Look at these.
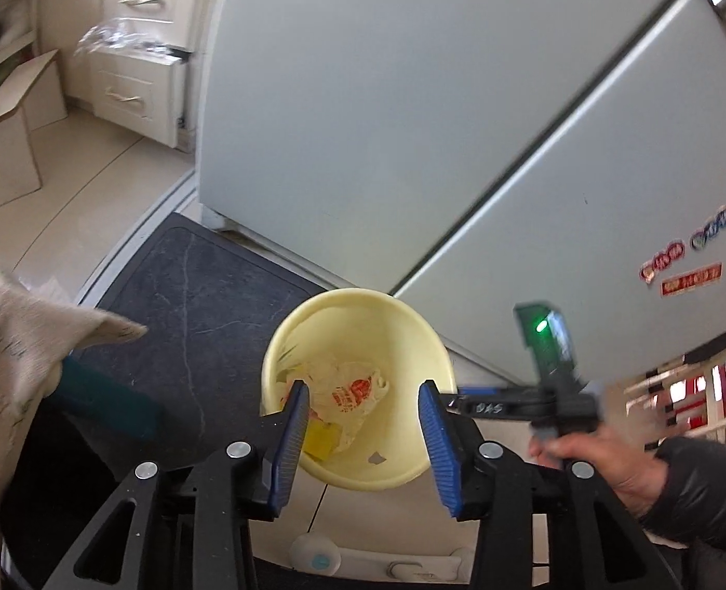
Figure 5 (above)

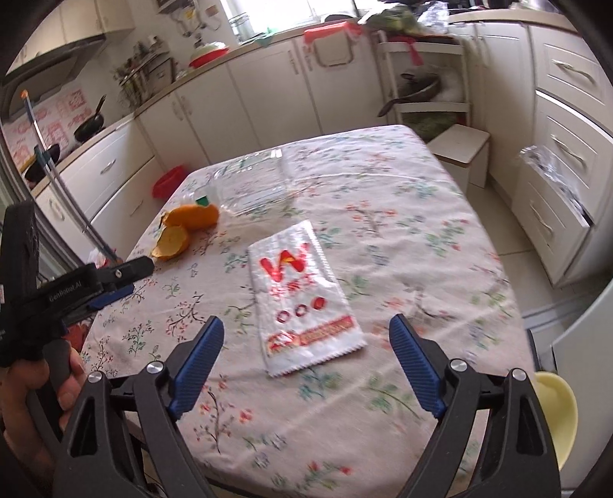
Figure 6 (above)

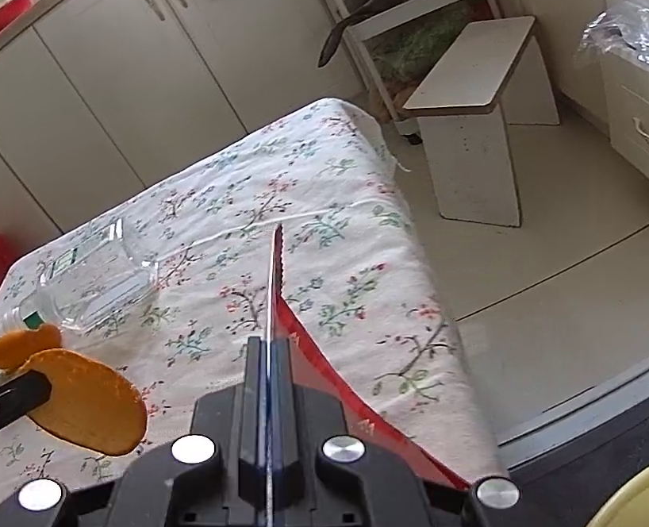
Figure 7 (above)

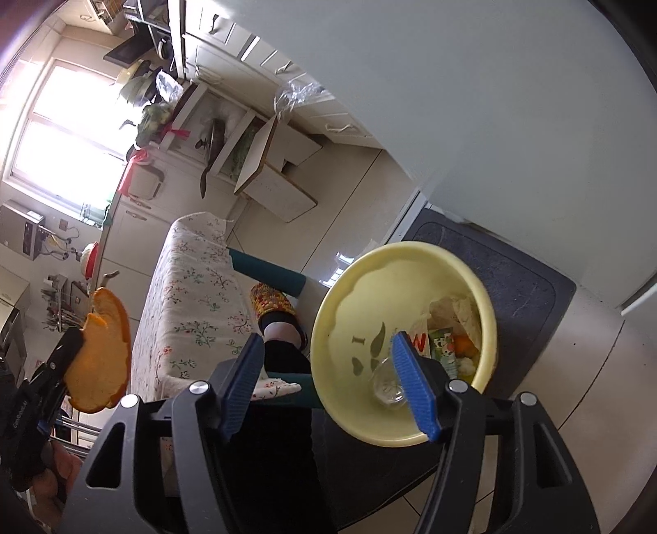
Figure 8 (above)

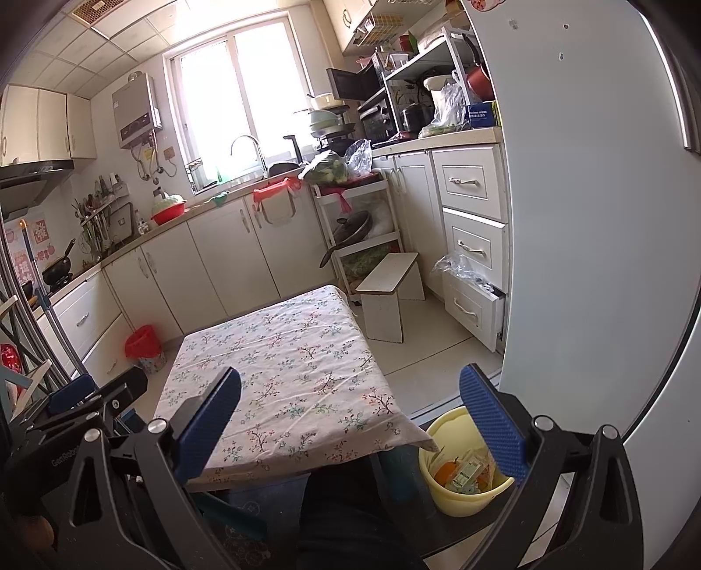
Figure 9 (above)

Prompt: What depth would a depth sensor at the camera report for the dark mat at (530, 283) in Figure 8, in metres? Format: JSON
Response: {"estimate_m": 0.343}

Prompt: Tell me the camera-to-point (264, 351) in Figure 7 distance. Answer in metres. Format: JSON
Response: {"estimate_m": 0.114}

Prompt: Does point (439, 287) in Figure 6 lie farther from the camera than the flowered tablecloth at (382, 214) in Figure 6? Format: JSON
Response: {"estimate": false}

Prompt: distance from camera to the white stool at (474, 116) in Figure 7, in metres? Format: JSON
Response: {"estimate_m": 0.751}

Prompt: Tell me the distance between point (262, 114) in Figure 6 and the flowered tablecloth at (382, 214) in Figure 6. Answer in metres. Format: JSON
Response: {"estimate_m": 1.179}

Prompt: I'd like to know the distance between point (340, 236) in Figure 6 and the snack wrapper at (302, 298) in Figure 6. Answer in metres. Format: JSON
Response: {"estimate_m": 0.073}

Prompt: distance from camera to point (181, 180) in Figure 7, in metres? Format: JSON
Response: {"estimate_m": 0.535}

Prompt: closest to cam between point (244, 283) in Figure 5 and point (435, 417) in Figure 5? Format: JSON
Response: {"estimate": "point (435, 417) in Figure 5"}

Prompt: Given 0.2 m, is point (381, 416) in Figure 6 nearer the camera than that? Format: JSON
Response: {"estimate": true}

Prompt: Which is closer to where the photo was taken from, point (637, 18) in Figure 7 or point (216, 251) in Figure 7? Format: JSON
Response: {"estimate": "point (216, 251) in Figure 7"}

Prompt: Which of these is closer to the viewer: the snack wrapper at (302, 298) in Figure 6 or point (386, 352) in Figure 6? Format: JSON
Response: {"estimate": "point (386, 352) in Figure 6"}

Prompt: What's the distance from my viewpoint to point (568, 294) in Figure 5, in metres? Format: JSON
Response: {"estimate_m": 0.395}

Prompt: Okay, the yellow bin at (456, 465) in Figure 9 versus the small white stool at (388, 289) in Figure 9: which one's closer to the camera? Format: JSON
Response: {"estimate": "yellow bin"}

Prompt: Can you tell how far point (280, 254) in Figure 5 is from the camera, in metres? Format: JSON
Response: {"estimate_m": 0.589}

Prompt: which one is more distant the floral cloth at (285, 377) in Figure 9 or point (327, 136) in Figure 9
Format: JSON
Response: {"estimate": "point (327, 136) in Figure 9"}

